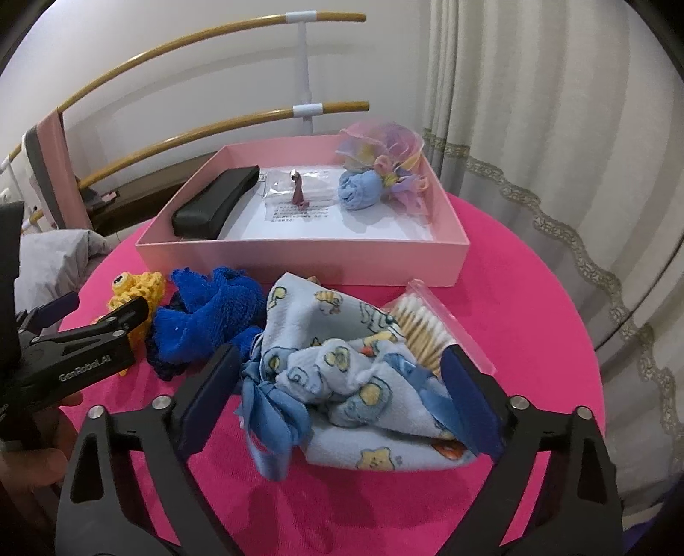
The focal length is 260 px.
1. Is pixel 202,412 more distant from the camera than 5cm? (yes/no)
Yes.
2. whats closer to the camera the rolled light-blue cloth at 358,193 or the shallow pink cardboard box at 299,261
The shallow pink cardboard box.
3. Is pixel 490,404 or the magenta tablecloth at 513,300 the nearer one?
Pixel 490,404.
